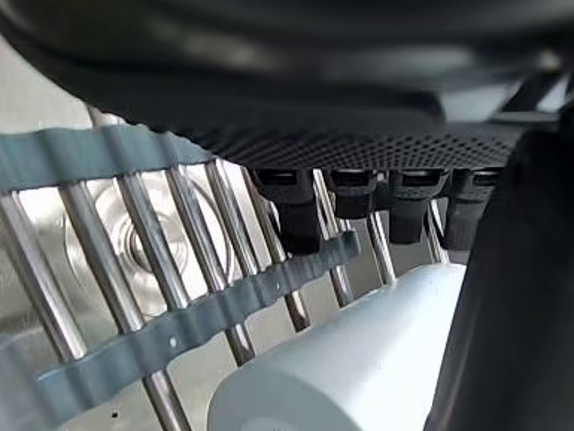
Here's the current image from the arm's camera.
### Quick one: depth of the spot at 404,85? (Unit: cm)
approx. 4.9 centimeters

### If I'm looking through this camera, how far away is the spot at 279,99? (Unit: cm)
approx. 5.4 centimeters

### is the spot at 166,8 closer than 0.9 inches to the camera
no

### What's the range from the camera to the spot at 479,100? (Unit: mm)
approx. 49 millimeters

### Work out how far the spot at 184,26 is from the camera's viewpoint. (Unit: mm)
approx. 50 millimeters

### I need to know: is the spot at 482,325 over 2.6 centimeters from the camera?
yes

